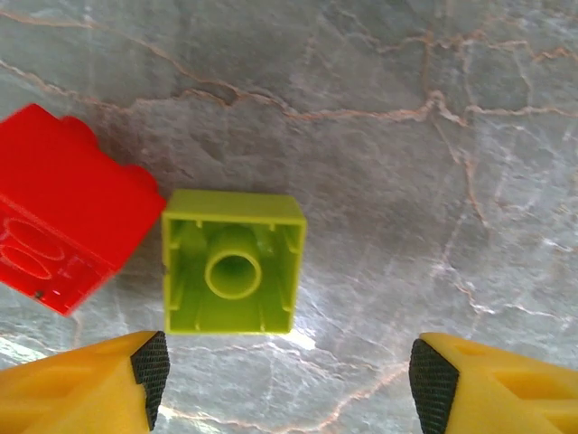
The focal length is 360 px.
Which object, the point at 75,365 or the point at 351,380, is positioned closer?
the point at 75,365

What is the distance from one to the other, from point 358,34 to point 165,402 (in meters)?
0.13

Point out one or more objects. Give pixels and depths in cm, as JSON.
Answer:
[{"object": "yellow-green lego", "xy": [233, 263], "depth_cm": 9.0}, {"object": "red lego", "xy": [63, 212], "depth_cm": 6.3}, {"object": "table", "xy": [434, 182], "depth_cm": 10.6}]

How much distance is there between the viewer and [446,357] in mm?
75

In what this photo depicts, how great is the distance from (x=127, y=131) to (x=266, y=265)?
0.05 metres

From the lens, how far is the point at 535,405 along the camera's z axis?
0.06 m

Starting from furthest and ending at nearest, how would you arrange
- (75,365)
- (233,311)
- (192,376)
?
1. (192,376)
2. (233,311)
3. (75,365)

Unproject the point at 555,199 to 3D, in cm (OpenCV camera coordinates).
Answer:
(8.8, -0.6, 11.4)

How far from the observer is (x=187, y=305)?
8.9 cm

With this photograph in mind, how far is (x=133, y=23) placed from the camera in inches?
3.23

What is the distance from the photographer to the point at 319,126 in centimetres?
9.6

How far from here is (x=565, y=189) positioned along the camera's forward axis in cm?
11.3

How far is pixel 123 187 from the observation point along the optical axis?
0.07 metres

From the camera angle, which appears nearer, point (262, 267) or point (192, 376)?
point (262, 267)

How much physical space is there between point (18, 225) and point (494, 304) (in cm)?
14.3

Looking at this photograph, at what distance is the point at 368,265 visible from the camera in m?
0.11

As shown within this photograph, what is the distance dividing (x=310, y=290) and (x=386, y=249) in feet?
0.09

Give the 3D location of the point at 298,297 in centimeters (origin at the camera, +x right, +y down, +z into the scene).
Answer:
(0.4, 2.5, 11.4)
